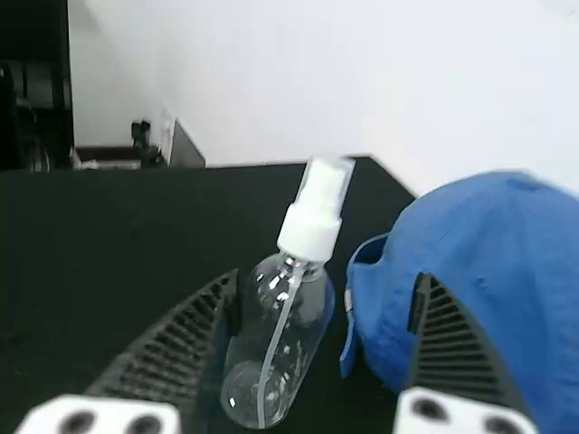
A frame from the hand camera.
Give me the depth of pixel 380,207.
42 cm.
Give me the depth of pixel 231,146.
87 cm.
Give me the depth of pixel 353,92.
56 cm.
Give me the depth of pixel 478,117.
42 cm.
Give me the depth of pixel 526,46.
38 cm.
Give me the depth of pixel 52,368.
21 cm.
